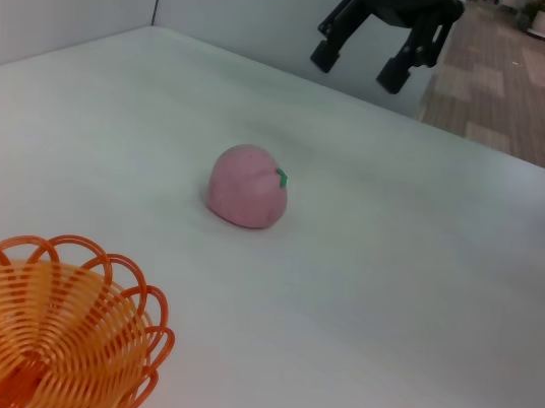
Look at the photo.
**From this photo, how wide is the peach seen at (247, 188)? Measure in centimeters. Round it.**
6 cm

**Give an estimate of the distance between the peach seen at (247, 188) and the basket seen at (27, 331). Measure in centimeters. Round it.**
19 cm

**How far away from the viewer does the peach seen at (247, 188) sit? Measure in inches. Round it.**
17 in

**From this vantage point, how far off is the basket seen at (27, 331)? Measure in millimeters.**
296 mm

